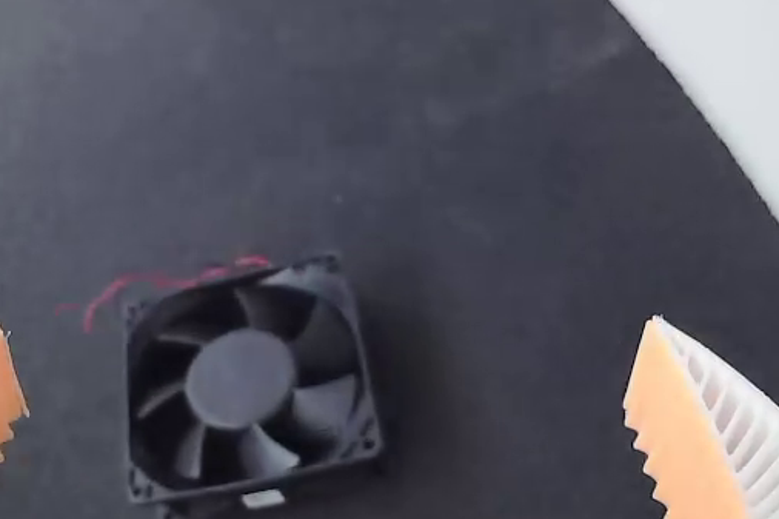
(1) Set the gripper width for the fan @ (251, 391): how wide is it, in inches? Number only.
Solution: 3.5
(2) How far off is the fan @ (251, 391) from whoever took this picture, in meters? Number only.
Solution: 0.302
